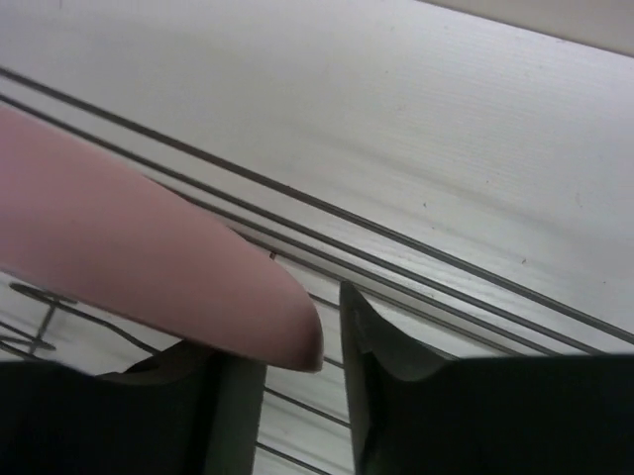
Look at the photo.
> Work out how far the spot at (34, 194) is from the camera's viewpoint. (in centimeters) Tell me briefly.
From the lens, the spot at (34, 194) is about 6.4 cm away.
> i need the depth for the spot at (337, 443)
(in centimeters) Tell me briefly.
The z-distance from the camera to the spot at (337, 443) is 24.3 cm.
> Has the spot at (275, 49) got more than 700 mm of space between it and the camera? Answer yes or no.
No.
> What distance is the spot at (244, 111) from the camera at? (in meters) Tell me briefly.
The spot at (244, 111) sits 0.266 m from the camera.
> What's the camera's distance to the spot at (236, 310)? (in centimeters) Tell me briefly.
The depth of the spot at (236, 310) is 7.9 cm.
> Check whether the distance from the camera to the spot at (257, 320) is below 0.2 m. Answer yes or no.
Yes.
